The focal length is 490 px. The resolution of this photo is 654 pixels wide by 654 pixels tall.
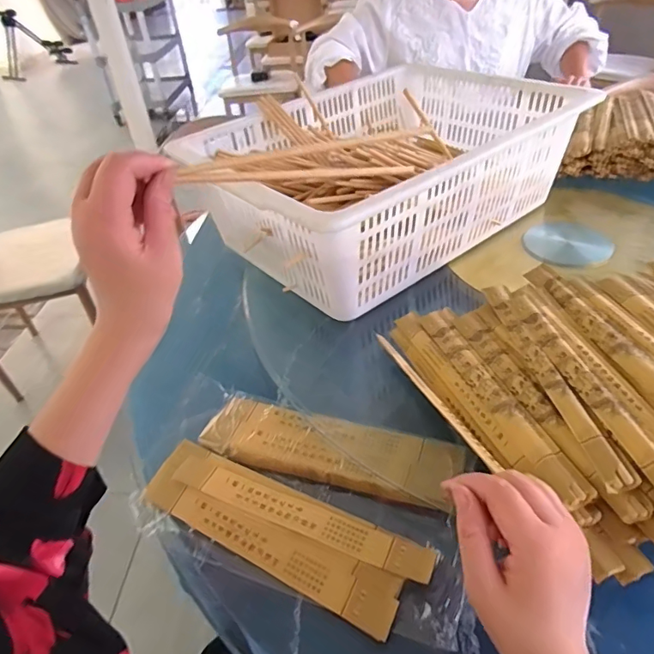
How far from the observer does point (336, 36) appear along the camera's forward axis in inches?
44.62

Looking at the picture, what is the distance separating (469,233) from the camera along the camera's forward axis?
665 mm

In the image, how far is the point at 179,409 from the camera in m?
0.575

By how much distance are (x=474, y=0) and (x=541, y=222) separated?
688 mm

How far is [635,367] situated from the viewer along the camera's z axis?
0.430 metres

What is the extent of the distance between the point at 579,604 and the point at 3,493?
39.1cm

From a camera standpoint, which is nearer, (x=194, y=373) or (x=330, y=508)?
(x=330, y=508)

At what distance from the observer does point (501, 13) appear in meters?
1.103

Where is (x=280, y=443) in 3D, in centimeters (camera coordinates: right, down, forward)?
(-4.8, 12.0, 50.4)

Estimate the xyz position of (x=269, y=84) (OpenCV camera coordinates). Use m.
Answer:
(-0.267, -1.116, 2.253)

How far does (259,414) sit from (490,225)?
0.415 meters

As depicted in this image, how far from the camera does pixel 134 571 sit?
1.107m

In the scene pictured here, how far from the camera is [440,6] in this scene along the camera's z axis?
3.610 ft

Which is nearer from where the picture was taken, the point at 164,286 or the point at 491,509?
the point at 491,509

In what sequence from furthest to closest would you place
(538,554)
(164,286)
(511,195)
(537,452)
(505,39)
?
(505,39), (511,195), (537,452), (164,286), (538,554)

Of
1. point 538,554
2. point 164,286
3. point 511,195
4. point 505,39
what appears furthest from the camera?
point 505,39

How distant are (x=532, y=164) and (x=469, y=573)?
0.557m

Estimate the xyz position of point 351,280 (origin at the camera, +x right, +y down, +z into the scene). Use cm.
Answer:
(2.8, -5.4, 56.6)

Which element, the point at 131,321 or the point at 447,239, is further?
the point at 447,239

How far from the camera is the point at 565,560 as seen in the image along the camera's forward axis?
294 millimetres

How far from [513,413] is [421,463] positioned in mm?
96

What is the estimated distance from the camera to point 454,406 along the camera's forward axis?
0.493 meters

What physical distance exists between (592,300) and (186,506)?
45.3cm
